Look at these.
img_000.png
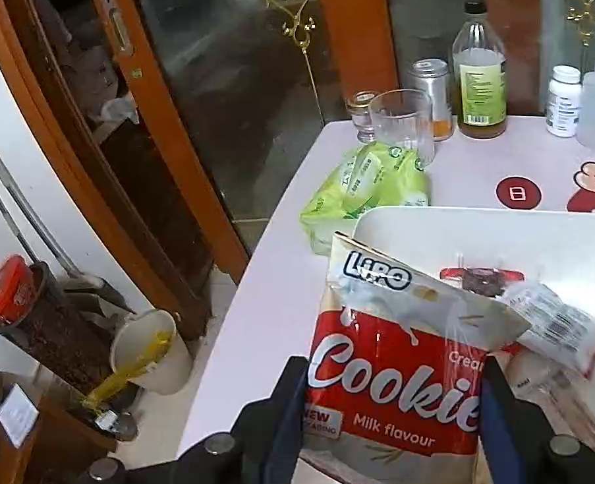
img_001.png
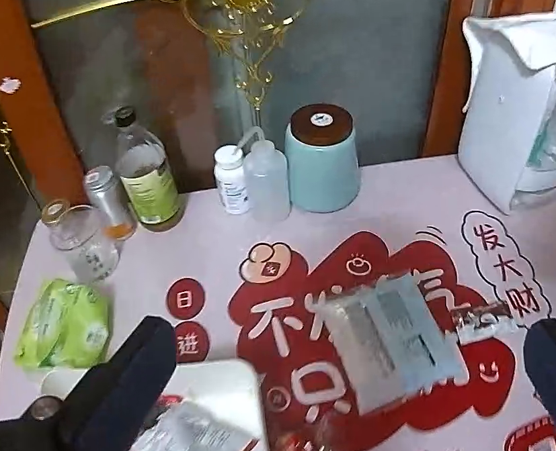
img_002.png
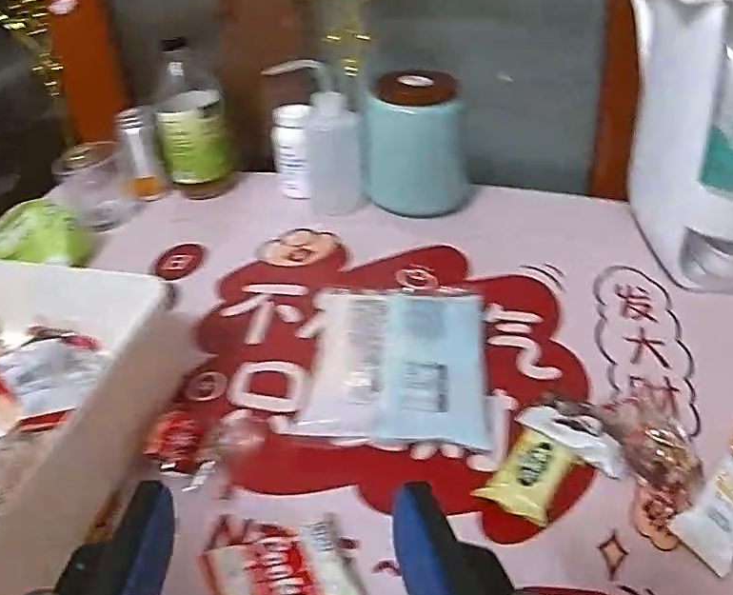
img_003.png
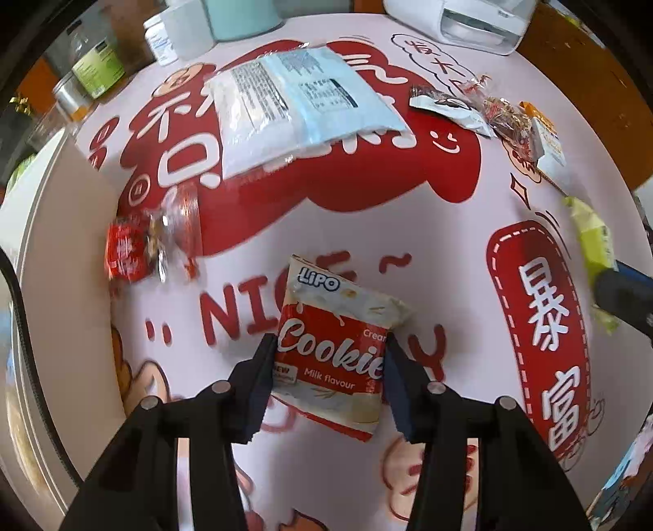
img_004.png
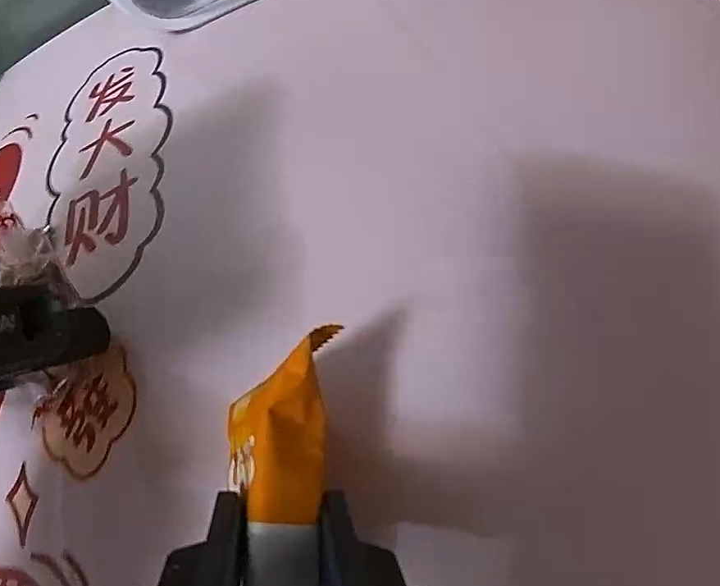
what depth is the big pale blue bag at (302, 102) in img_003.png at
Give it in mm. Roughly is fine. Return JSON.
{"result_mm": 141}
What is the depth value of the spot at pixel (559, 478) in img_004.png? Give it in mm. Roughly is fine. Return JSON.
{"result_mm": 127}
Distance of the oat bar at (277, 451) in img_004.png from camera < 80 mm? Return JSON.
{"result": false}
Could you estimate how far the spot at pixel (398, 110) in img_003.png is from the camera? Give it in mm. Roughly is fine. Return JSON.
{"result_mm": 172}
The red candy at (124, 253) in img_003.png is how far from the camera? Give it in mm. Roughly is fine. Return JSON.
{"result_mm": 111}
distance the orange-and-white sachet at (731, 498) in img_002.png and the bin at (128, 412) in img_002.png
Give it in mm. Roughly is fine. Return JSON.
{"result_mm": 407}
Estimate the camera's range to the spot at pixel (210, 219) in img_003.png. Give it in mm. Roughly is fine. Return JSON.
{"result_mm": 146}
